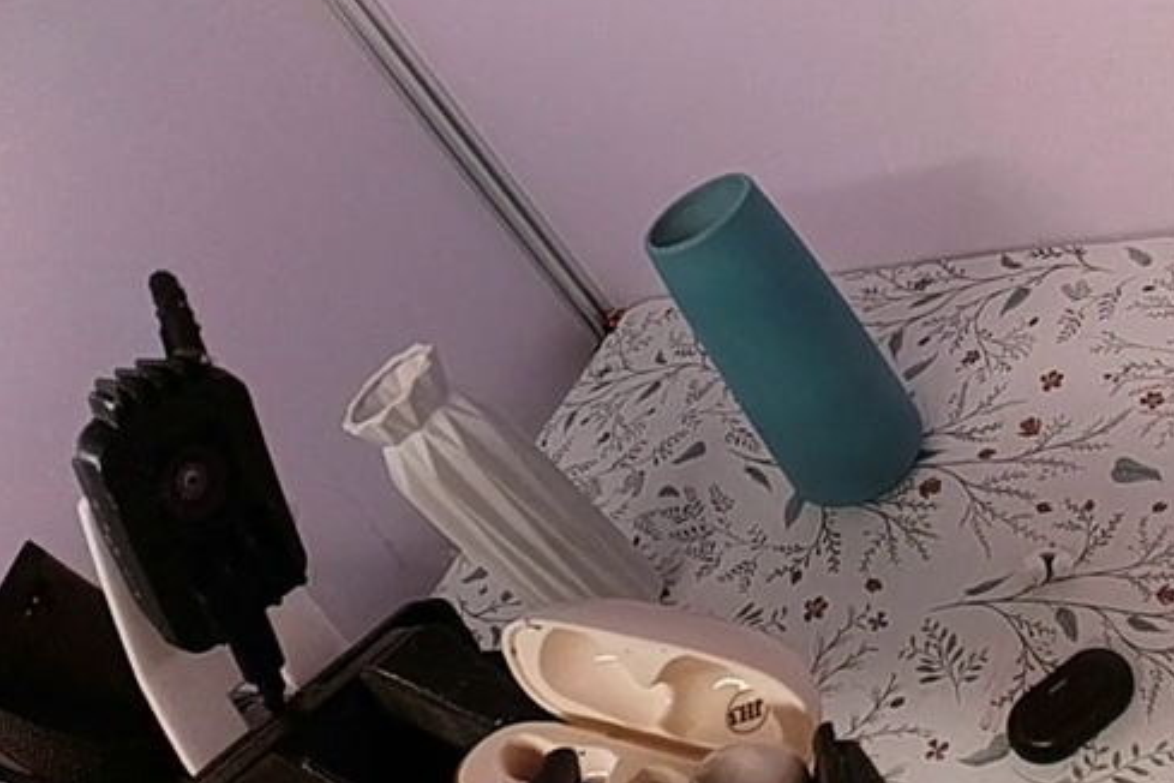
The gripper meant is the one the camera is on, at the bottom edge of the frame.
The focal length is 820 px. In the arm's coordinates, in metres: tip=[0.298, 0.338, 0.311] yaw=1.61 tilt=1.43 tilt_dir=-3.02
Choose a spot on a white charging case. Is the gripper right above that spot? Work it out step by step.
White charging case: pixel (651, 688)
Where the gripper would land: (700, 779)
Gap right in the picture ~ -0.008 m
Gap up in the picture ~ 0.017 m
Picture right, in the arm's axes = (cos(yaw), sin(yaw)) = (cos(1.61), sin(1.61)) = (-0.039, 0.999)
Picture up, in the arm's axes = (-sin(yaw), cos(yaw)) = (-0.999, -0.039)
Move = gap right * picture right + gap up * picture up = -0.008 * (-0.039, 0.999) + 0.017 * (-0.999, -0.039) = (-0.017, -0.009) m
Target = tip + move = (0.298, 0.338) + (-0.017, -0.009) = (0.281, 0.329) m
Distance to move = sqrt((-0.017)**2 + (-0.009)**2) = 0.019 m
Lined up (within 0.02 m)? 0.019 < 0.02, so yes
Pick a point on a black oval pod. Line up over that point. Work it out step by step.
Black oval pod: pixel (1088, 690)
Where the gripper would land: (700, 779)
Gap right in the picture ~ 0.040 m
Gap up in the picture ~ 0.134 m
Picture right, in the arm's axes = (cos(yaw), sin(yaw)) = (cos(1.61), sin(1.61)) = (-0.039, 0.999)
Picture up, in the arm's axes = (-sin(yaw), cos(yaw)) = (-0.999, -0.039)
Move = gap right * picture right + gap up * picture up = 0.040 * (-0.039, 0.999) + 0.134 * (-0.999, -0.039) = (-0.135, 0.035) m
Target = tip + move = (0.298, 0.338) + (-0.135, 0.035) = (0.163, 0.373) m
Distance to move = sqrt((-0.135)**2 + 0.035**2) = 0.139 m
Lined up already (within 0.02 m)? 0.139 >= 0.02, so no
